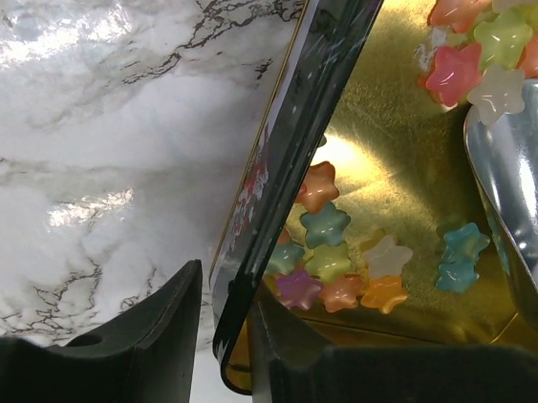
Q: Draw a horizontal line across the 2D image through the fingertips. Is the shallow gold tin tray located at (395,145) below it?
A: No.
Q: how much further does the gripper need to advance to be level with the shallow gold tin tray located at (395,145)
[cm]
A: The axial distance from the jaws to the shallow gold tin tray located at (395,145) is 3.5 cm.
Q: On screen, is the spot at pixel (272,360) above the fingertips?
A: No.
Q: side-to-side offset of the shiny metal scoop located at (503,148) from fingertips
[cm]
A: I need to move sideways to line up with the shiny metal scoop located at (503,148), and the move is 10.4 cm right.
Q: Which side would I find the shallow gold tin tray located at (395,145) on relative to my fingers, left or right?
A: Compared with the jaws, the shallow gold tin tray located at (395,145) is off to the right.
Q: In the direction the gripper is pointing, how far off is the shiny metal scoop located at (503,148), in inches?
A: Counting only the direction the gripper points, the shiny metal scoop located at (503,148) is ahead of the jaw tips by 1.1 in.
